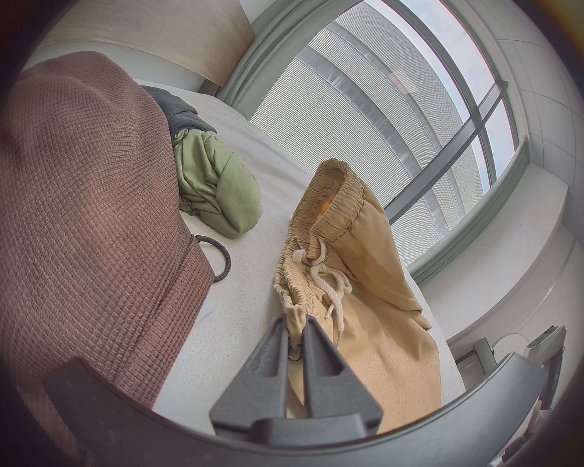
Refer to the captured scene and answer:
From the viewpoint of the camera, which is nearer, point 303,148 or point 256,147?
point 256,147

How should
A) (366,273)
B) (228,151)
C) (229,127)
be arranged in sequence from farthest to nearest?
(229,127) > (366,273) > (228,151)

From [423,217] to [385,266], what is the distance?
1627mm

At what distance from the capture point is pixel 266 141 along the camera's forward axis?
0.60 metres

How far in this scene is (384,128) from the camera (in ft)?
3.08

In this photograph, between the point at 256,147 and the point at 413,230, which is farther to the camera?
the point at 413,230

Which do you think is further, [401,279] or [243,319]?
[401,279]

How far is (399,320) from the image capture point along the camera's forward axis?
0.19 meters

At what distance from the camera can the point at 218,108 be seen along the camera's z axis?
0.51 meters

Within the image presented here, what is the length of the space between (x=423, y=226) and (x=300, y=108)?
1.56 meters

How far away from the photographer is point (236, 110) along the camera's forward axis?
794mm

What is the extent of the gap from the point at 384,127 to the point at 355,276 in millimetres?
1284

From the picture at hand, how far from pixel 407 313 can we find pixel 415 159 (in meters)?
1.42

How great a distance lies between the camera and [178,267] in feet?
0.26

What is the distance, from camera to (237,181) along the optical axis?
5.62 inches

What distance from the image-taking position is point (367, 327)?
157 millimetres

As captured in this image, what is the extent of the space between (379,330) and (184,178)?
0.905 ft

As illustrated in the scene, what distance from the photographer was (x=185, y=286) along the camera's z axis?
7.4cm

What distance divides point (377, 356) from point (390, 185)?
142.7 cm

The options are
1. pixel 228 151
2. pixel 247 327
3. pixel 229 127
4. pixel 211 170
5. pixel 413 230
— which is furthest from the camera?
pixel 413 230

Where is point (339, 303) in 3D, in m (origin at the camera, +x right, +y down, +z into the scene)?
(0.039, 0.057, 0.120)

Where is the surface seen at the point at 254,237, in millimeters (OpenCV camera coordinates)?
(-41, 4, 170)

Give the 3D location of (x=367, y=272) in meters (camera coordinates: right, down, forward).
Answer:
(0.089, 0.046, 0.170)
